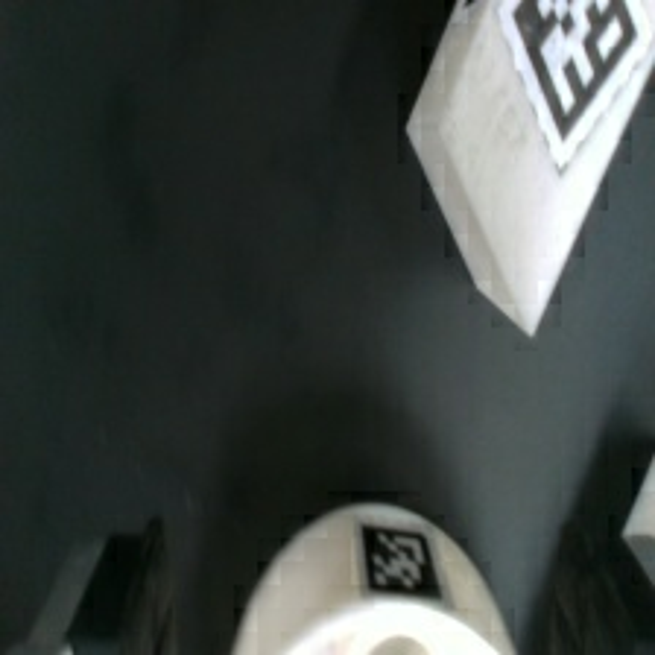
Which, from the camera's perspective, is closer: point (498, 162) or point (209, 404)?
point (498, 162)

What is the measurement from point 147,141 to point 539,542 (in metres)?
0.142

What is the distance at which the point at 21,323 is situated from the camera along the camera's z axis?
0.450ft

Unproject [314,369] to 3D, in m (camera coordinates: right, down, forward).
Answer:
(-0.006, 0.008, 0.143)

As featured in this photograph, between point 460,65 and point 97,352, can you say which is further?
point 97,352

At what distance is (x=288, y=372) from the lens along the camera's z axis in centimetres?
14.3

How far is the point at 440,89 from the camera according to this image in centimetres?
11.2

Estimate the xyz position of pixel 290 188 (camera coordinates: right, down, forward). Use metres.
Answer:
(-0.012, -0.022, 0.136)

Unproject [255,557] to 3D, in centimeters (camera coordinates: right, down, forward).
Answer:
(-2.5, 4.3, 15.0)

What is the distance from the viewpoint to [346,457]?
0.147 meters

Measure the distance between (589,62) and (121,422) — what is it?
0.136 meters

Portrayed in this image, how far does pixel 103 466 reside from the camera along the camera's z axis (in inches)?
5.66

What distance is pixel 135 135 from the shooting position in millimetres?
132

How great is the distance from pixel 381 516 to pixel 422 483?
0.049ft

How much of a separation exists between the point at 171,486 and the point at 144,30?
3.01 inches

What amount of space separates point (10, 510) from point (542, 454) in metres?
0.169

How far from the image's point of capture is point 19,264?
13.5cm

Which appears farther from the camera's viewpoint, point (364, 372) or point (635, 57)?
point (364, 372)

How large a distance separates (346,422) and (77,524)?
0.086 m

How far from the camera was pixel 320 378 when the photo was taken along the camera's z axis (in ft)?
0.471

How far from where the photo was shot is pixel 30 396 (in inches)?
5.51
